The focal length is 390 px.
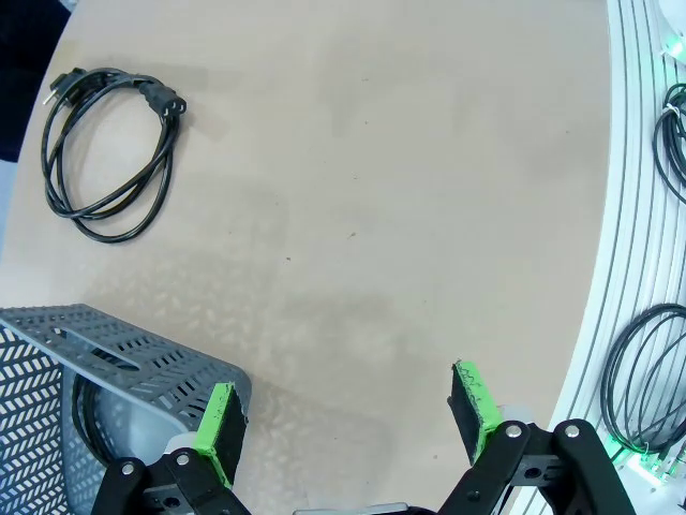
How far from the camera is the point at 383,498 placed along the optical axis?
30.0 cm

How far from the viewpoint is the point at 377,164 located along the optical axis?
29.4 centimetres

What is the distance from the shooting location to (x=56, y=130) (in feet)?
1.028

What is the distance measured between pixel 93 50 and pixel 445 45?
1.171 ft

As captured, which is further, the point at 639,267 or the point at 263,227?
the point at 639,267

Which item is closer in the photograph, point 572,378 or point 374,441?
point 374,441

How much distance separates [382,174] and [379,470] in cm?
24.6

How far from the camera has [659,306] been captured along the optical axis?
1.344 ft

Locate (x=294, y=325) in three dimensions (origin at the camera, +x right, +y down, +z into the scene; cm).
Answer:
(-3.8, 4.9, 30.1)

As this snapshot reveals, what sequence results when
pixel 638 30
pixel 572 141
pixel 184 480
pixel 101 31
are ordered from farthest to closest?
pixel 638 30
pixel 101 31
pixel 572 141
pixel 184 480

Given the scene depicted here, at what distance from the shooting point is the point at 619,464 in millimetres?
412

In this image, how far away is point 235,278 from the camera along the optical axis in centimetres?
30.3

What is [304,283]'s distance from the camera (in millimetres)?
299

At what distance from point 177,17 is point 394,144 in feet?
0.822

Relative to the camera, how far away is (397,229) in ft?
0.964

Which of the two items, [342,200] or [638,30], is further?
[638,30]

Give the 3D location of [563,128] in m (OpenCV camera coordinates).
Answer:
(0.190, -0.116, 0.282)

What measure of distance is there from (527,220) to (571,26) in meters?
0.208

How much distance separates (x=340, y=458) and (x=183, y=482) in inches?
9.95

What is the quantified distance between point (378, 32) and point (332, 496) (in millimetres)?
406

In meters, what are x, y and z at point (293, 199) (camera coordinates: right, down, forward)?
(-0.039, -0.050, 0.298)

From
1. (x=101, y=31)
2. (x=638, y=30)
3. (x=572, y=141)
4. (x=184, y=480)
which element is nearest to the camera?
(x=184, y=480)

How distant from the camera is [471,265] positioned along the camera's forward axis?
0.291m
